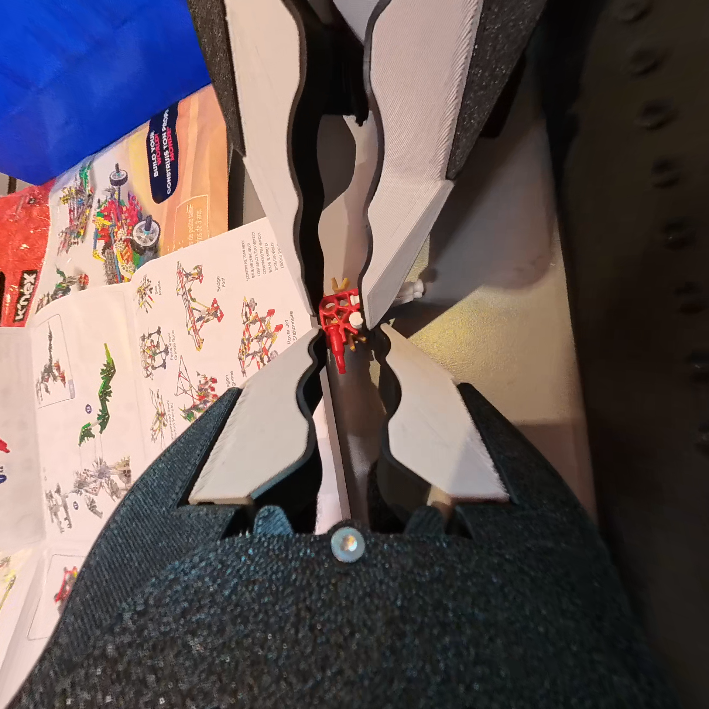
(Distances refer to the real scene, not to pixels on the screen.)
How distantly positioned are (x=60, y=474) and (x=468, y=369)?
0.316 meters

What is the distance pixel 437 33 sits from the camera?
69 millimetres

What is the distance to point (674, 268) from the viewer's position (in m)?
0.098

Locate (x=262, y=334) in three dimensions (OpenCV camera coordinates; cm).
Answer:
(-5.2, -1.1, 16.7)

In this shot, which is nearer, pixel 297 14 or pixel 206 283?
pixel 297 14

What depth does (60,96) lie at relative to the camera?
218 millimetres

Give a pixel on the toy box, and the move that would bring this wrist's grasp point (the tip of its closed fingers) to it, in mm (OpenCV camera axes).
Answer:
[184,153], offset (-117, -123, 53)

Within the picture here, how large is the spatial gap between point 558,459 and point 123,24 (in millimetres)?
333

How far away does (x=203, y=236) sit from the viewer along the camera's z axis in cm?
18.9

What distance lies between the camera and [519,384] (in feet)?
0.422

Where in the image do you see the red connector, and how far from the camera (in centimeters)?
(337, 312), 13.5 centimeters

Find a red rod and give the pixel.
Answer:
(339, 355)

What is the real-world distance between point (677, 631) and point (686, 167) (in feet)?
0.484

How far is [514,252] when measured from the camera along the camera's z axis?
5.26 inches

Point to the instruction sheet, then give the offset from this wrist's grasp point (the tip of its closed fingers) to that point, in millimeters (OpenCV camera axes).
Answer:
[115,345], offset (-170, 9, 59)

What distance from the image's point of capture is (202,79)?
21.8 centimetres

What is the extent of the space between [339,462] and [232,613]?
0.116m

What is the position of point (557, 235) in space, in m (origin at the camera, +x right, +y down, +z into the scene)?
(0.087, -0.051, 0.128)

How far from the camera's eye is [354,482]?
0.506 feet

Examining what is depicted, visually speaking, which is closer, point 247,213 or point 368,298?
point 368,298

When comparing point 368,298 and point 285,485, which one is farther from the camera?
point 368,298
